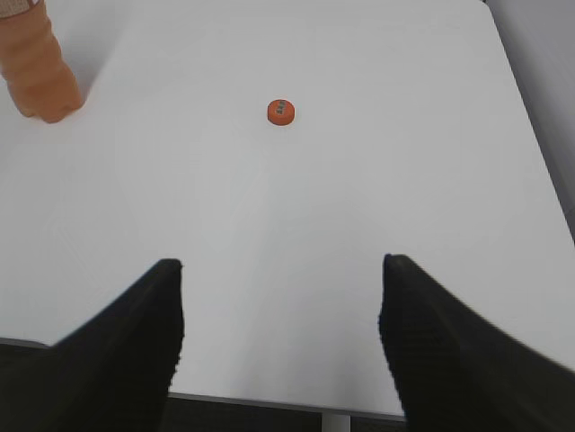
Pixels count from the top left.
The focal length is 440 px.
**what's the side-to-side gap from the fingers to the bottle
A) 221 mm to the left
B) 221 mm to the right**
A

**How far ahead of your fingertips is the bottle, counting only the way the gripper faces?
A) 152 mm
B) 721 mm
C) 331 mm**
C

